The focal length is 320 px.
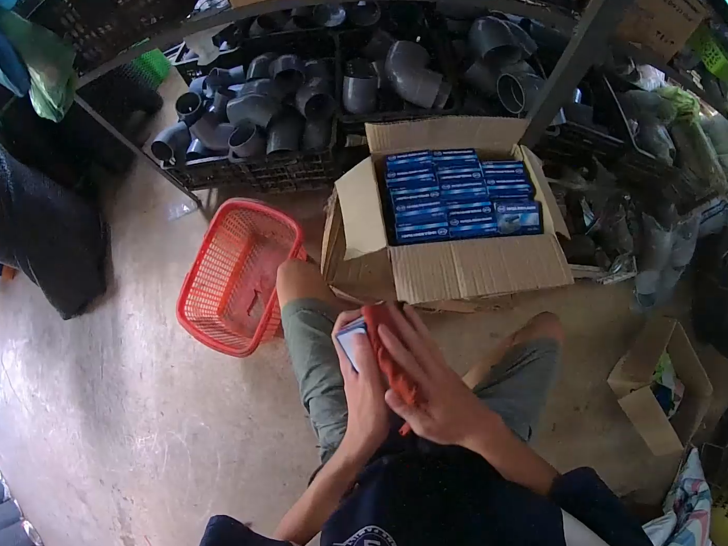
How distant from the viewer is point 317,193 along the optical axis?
1.06 m

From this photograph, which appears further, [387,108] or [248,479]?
[248,479]

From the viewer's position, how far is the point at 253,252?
1.13m

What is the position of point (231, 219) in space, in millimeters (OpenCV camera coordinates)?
(-444, -181, 1006)

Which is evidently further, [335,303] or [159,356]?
[159,356]

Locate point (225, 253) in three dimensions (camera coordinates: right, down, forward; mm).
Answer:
(-479, -69, 1040)

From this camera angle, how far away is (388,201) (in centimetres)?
63.6

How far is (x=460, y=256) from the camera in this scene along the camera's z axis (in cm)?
54.5

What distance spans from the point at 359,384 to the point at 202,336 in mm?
714

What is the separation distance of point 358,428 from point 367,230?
1.281 feet

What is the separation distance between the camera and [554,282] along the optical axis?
0.49 m

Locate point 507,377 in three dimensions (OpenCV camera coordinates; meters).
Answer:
(0.320, 0.230, 0.634)

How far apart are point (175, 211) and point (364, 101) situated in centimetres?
95.0

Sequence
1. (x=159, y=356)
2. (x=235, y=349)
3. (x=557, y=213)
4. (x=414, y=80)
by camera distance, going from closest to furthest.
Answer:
(x=557, y=213)
(x=414, y=80)
(x=235, y=349)
(x=159, y=356)

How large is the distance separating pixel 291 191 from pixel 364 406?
867mm

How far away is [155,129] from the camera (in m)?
1.33

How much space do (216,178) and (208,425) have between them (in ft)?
3.00

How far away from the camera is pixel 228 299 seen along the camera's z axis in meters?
1.09

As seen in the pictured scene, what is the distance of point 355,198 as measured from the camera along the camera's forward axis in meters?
0.66

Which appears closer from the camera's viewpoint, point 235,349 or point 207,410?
point 235,349

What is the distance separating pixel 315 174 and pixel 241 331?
60.1 centimetres

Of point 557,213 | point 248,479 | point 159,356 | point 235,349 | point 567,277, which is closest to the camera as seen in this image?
point 567,277

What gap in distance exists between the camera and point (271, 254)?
3.837ft
